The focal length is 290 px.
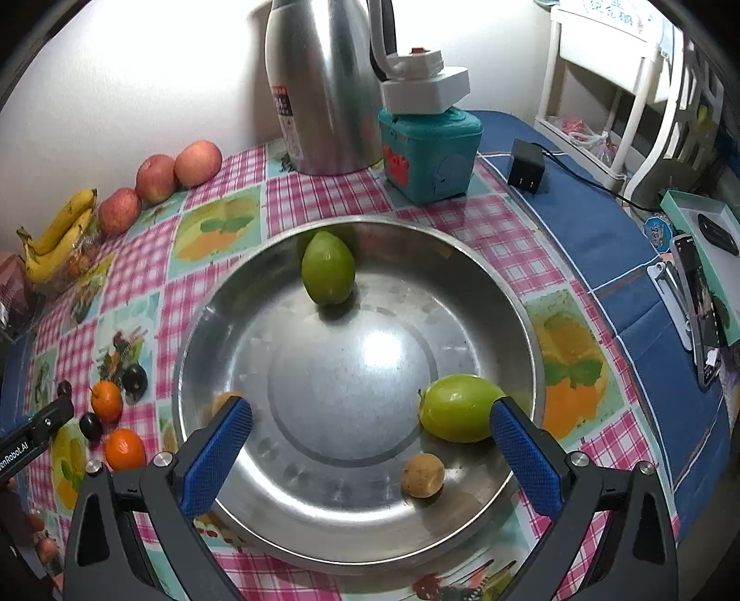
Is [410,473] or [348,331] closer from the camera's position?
[410,473]

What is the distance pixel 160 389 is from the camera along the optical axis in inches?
7.35

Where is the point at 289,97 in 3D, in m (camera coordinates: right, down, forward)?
(-0.081, -0.223, 0.216)

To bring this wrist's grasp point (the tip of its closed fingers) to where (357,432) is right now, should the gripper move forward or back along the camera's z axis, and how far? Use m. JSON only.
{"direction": "forward", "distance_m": 0.038}

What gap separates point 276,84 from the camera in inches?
8.17

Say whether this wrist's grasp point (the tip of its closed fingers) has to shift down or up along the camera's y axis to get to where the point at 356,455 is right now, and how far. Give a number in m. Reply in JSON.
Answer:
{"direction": "down", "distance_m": 0.048}

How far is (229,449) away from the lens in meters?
0.088

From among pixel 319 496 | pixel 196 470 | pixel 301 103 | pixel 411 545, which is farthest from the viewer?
pixel 301 103

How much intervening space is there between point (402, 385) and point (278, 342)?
0.306 ft

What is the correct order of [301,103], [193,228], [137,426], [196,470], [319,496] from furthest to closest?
1. [193,228]
2. [301,103]
3. [137,426]
4. [319,496]
5. [196,470]

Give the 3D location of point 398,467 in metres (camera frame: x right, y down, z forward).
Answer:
(0.018, 0.090, 0.154)

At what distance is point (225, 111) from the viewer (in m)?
0.305

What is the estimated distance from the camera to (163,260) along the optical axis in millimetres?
256

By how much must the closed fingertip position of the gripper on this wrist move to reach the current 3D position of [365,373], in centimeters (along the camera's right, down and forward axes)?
(-0.3, 0.0, 5.6)

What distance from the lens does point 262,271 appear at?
8.12 inches

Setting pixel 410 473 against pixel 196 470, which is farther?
pixel 410 473

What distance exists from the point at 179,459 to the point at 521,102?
0.687 metres

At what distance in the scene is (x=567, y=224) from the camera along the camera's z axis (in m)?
0.242

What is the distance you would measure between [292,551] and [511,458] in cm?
11.7

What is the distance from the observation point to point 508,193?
10.55 inches

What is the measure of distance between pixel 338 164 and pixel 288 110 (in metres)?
0.088

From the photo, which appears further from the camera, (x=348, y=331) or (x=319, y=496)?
(x=348, y=331)

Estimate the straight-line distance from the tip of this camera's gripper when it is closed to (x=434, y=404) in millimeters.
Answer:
37

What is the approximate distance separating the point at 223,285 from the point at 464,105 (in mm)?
508

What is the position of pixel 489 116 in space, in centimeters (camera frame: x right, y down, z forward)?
(22.1, -36.9, 38.8)

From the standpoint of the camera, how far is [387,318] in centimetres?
20.3

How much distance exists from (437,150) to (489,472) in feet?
0.779
